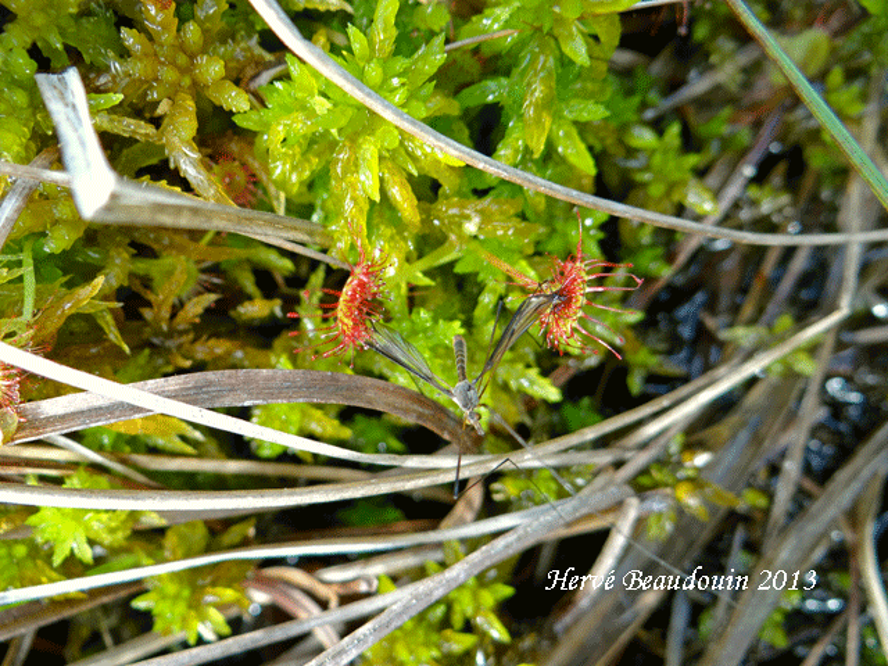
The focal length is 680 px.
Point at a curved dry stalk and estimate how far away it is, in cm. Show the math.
Location: (243, 394)
Edge pixels: (22, 407), (443, 407)
Size in pixels = 443 - 22 = 421 px
Real size ≈ 3.9 cm
Depth = focal length · real size / size in pixels = 680 · 3.9 / 421 = 6.3 cm
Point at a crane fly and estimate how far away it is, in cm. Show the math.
Location: (464, 383)
Edge pixels: (412, 375), (555, 303)
Size in pixels = √((555 - 412)² + (375 - 303)²) = 160 px
Real size ≈ 1.5 cm
Depth = focal length · real size / size in pixels = 680 · 1.5 / 160 = 6.4 cm
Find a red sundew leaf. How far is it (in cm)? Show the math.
Location: (566, 300)
Edge pixels: (525, 301), (637, 287)
Size in pixels = √((637 - 525)² + (301 - 287)²) = 113 px
Real size ≈ 1.2 cm
Depth = focal length · real size / size in pixels = 680 · 1.2 / 113 = 7.2 cm
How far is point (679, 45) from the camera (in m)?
0.091
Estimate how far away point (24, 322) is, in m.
0.062
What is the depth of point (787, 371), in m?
0.092
